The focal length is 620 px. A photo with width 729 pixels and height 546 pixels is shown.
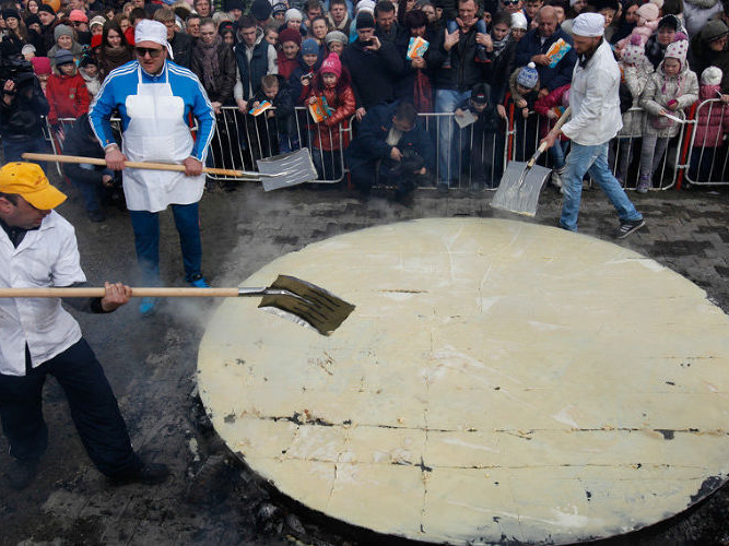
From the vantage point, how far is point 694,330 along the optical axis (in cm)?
381

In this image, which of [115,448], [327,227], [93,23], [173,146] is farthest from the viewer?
[93,23]

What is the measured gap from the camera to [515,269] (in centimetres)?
451

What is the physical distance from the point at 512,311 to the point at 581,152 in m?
2.47

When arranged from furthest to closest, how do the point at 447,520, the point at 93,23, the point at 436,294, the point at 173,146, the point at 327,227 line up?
the point at 93,23, the point at 327,227, the point at 173,146, the point at 436,294, the point at 447,520

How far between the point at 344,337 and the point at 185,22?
6.59 metres

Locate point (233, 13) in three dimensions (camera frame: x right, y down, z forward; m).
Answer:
(-1.84, -3.64, 8.65)

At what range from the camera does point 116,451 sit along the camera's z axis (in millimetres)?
3535

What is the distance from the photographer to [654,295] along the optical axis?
4139mm

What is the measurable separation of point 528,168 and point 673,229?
168cm

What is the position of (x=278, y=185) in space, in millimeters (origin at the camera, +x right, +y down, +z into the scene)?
(-867, -882, 6199)

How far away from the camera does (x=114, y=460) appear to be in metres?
3.53

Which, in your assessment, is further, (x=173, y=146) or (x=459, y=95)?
(x=459, y=95)

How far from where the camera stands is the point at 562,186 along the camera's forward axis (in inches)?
258

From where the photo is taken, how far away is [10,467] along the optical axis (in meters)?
3.87

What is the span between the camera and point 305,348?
3846 millimetres

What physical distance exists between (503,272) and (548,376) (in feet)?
3.68

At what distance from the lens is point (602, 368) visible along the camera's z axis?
3.55 m

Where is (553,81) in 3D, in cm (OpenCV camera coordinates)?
(210, -213, 696)

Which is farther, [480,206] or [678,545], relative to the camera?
[480,206]

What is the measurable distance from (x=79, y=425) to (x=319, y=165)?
497 cm

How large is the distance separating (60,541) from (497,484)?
2377 millimetres

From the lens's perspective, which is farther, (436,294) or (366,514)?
(436,294)
